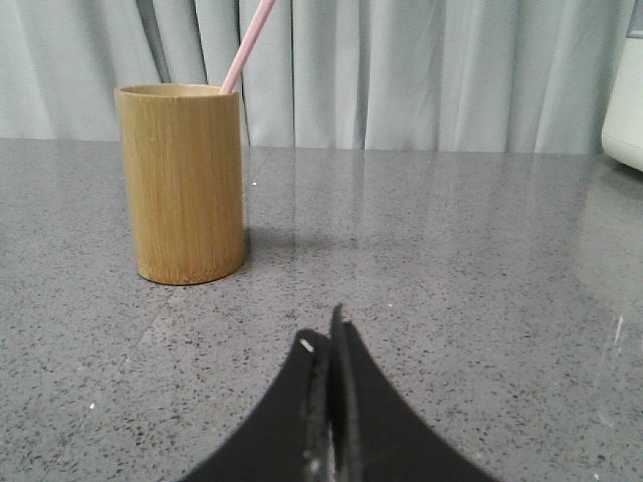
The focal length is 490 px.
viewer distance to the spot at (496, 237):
44 cm
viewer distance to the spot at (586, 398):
25 cm
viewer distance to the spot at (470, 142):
74 cm
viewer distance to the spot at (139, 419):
23 cm
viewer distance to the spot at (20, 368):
27 cm
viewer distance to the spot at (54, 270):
37 cm
